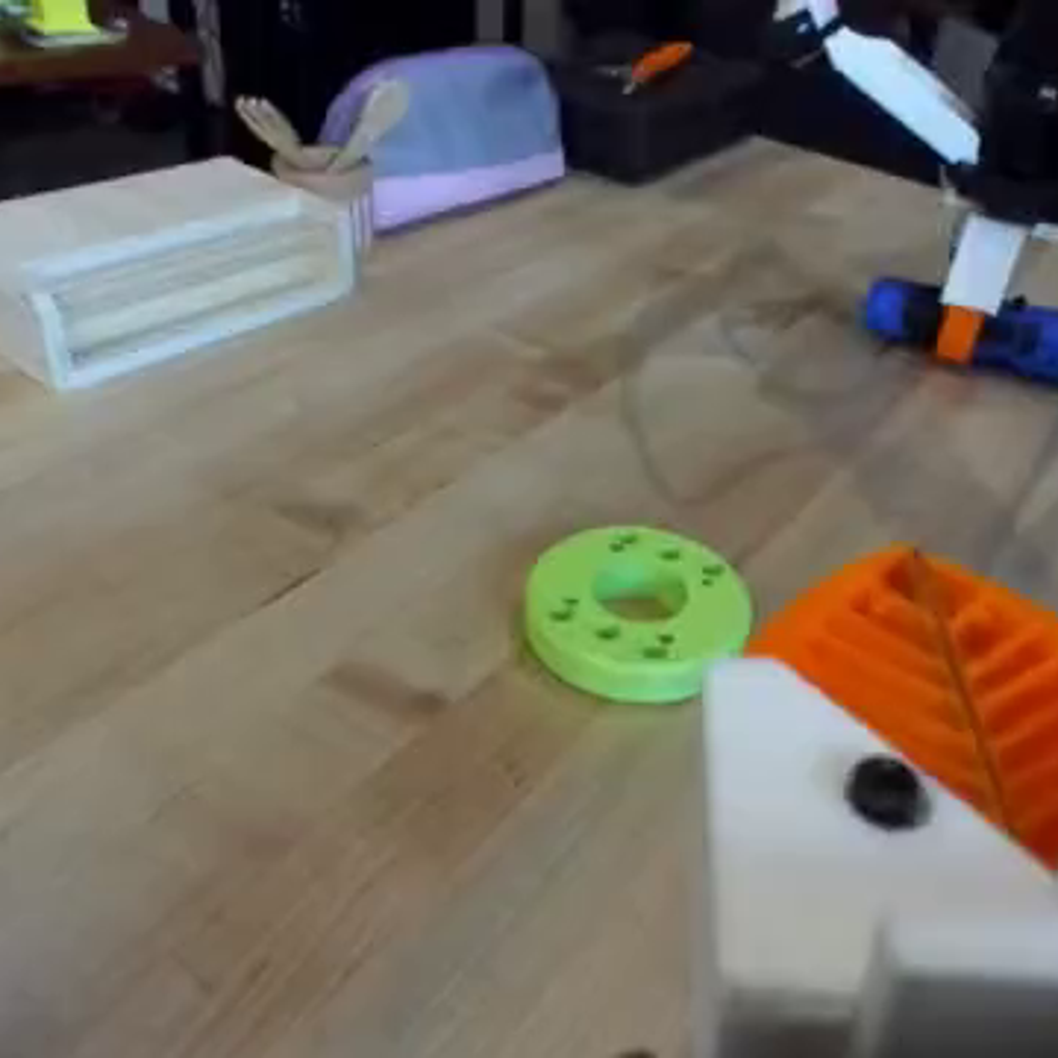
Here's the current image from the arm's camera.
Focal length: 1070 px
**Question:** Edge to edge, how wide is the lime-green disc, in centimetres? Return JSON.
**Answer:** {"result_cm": 8.8}

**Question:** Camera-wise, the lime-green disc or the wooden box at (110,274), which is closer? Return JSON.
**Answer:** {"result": "lime-green disc"}

